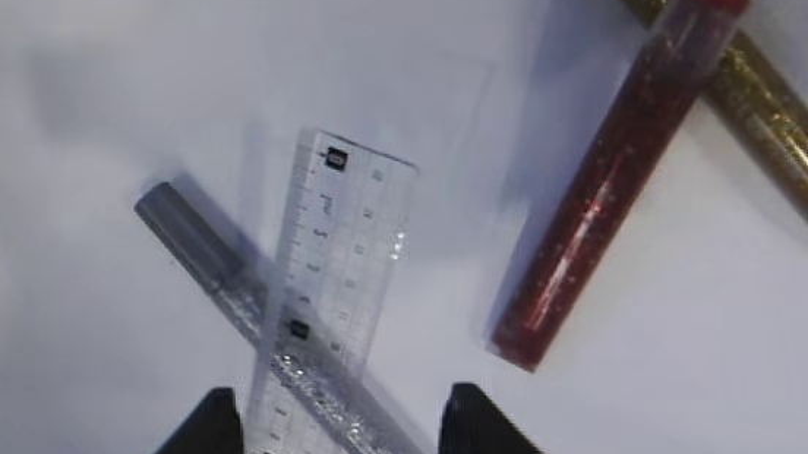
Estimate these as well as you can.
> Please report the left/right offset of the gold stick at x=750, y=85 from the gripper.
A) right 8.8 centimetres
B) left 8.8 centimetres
A
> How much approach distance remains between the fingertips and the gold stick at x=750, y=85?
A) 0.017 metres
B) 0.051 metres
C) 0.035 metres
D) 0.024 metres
B
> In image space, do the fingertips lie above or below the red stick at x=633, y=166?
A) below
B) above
A
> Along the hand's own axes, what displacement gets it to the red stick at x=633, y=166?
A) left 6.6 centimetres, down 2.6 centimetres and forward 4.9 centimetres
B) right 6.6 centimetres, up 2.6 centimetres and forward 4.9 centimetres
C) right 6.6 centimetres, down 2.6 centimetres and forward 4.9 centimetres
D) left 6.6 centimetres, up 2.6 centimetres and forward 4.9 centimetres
B
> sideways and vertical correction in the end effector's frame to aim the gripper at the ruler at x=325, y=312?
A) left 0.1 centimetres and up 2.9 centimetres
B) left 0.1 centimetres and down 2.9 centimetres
B
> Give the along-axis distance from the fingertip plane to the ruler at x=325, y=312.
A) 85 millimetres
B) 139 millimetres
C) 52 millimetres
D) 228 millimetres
A
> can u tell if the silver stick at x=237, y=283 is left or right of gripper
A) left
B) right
A
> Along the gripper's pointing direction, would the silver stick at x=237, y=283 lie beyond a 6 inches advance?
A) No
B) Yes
A
